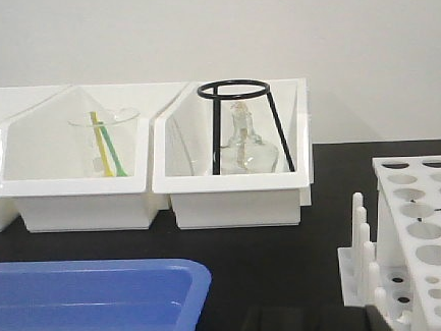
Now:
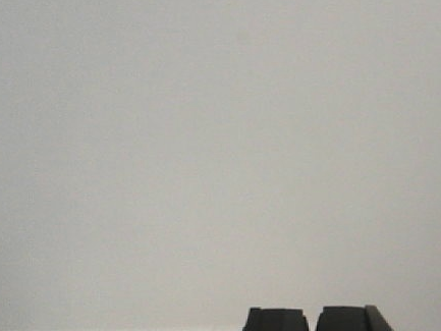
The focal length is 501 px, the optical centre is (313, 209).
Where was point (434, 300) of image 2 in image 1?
[429, 51]
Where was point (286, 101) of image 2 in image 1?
out of view
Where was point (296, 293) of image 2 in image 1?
[278, 43]
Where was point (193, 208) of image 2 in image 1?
out of view
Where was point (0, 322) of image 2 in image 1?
out of view
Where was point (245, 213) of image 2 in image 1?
out of view
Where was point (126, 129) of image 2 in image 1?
out of view
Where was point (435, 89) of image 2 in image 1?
out of view
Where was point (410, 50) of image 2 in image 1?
out of view
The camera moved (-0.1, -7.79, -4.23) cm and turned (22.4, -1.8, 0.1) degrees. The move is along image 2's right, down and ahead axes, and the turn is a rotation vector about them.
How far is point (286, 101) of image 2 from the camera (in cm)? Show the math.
Same point in image 1: out of view, so can't triangulate
Estimated depth: about 76.6 cm
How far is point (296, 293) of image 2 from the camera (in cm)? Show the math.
Same point in image 1: (278, 43)
Lens distortion: small
Without the rotation = (278, 43) rotated by (-22.4, 1.8, -0.1) degrees = (295, 245)
Shift in y = 245 - 293 = -48 px
Pixels from centre = 245 - 209 = 36 px
Depth = (focal length * move down - pixels from centre * move ahead) / shift = (501 * (-7.79) - 36 * (-4.23)) / (-48) = (-3902.79 - (-152.28)) / (-48) = -3750.51 / (-48) = 78.1 cm
